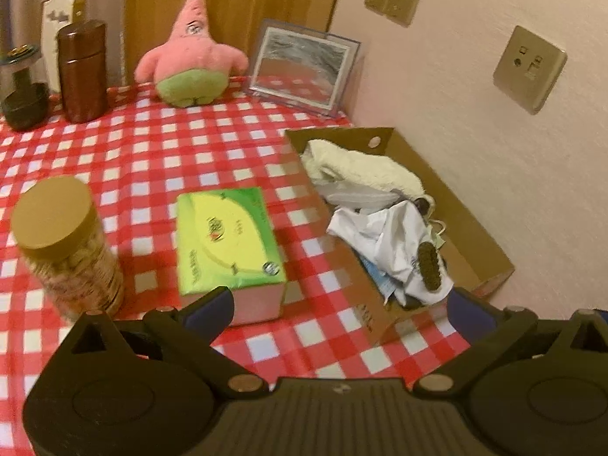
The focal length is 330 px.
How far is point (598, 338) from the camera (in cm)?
6.6
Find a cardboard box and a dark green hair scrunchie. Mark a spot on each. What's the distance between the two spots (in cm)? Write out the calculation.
Cardboard box: pixel (495, 257), depth ≈ 41.6 cm
Dark green hair scrunchie: pixel (429, 265), depth ≈ 35.9 cm
Offset in the image plane ≈ 11.5 cm
Depth offset = 41.6 - 35.9 = 5.7 cm
Distance = √(offset in the image plane² + depth offset²) = √(11.5² + 5.7²) = 12.8 cm
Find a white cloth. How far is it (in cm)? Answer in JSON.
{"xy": [393, 235], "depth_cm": 36.1}
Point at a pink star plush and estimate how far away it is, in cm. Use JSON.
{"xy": [190, 60], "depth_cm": 52.3}
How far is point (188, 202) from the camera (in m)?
0.318
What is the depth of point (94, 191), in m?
0.387
